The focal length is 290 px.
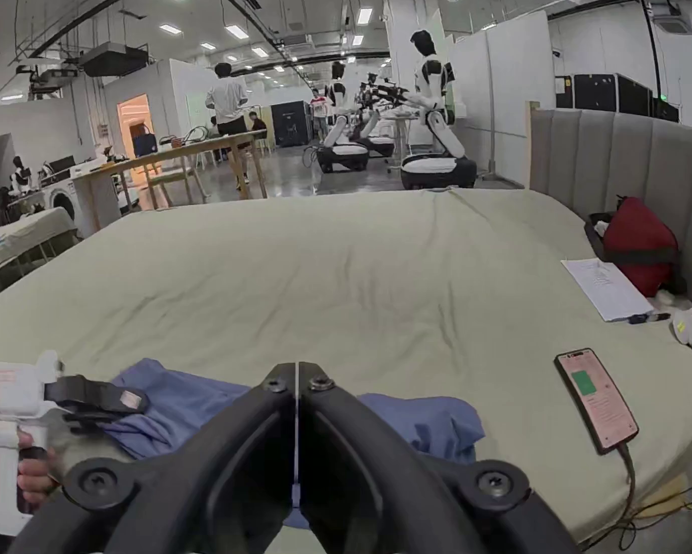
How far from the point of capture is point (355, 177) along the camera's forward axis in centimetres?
353.0

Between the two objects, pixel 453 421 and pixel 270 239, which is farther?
pixel 270 239

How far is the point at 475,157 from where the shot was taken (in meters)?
3.237

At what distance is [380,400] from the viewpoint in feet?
0.992

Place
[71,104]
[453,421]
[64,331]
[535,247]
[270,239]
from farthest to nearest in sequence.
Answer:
1. [71,104]
2. [270,239]
3. [535,247]
4. [64,331]
5. [453,421]

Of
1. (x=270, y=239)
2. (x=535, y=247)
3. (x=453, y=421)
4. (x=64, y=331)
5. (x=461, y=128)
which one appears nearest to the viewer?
(x=453, y=421)

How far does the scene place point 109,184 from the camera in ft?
6.957

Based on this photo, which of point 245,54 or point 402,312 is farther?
point 245,54

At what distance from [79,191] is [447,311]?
298.5 centimetres

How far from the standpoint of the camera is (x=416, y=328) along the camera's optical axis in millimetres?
429

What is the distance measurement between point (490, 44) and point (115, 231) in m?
3.754

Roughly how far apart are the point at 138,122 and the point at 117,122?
67.9cm

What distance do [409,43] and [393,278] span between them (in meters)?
5.955

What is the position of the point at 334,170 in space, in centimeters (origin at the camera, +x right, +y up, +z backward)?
(-13.0, 145.5, -374.6)

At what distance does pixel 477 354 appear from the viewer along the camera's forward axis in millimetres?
373

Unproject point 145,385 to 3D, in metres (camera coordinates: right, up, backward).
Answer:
(-0.256, -0.154, -0.298)

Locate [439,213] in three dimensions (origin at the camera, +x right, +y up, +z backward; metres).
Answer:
(0.297, 0.190, -0.854)

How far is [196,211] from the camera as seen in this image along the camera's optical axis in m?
1.093

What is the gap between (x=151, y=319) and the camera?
446 mm

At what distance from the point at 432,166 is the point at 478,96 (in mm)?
1540

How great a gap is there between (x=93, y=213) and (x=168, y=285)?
2.429 metres

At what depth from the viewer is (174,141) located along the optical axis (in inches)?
67.77

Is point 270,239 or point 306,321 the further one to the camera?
point 270,239
